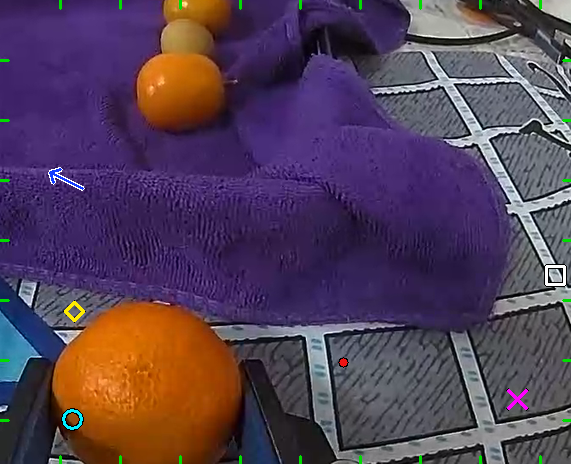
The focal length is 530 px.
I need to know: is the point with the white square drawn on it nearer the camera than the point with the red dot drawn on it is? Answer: no
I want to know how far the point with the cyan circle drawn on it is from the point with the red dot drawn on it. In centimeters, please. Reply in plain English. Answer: Around 7 cm, point to point.
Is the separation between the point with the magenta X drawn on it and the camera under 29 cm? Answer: yes
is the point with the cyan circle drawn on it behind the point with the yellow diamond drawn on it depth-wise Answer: no
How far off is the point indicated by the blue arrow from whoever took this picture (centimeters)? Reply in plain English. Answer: Estimated at 13 cm.
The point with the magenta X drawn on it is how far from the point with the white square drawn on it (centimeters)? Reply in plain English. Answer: ~5 cm
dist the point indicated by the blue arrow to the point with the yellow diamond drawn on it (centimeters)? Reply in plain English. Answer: About 4 cm apart.
